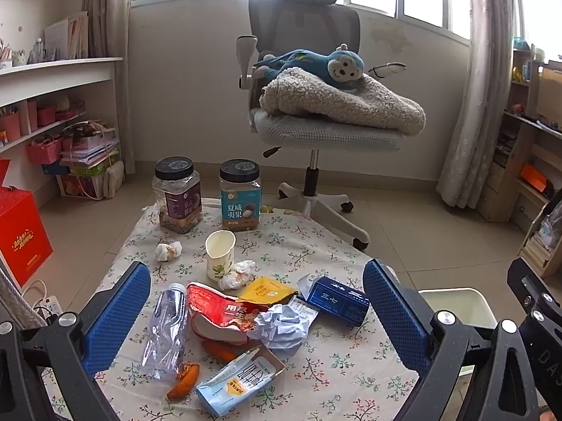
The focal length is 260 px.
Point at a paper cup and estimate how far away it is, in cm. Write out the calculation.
Position in the image: (220, 242)
Edges: (207, 255), (233, 255)
Span in pixels = 233 - 207 = 26 px
Actual span ≈ 4.8 cm
Distance from the camera = focal length × actual span / span in pixels = 260 × 4.8 / 26 = 48.0 cm
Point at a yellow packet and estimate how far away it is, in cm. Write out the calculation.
Position in the image: (265, 290)
Edges: (245, 287), (291, 295)
Span in pixels = √((291 - 245)² + (295 - 287)²) = 47 px
Actual span ≈ 8.1 cm
Distance from the camera = focal length × actual span / span in pixels = 260 × 8.1 / 47 = 44.8 cm
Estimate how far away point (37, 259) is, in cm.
74.0
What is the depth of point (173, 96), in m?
1.357
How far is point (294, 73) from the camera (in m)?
0.696
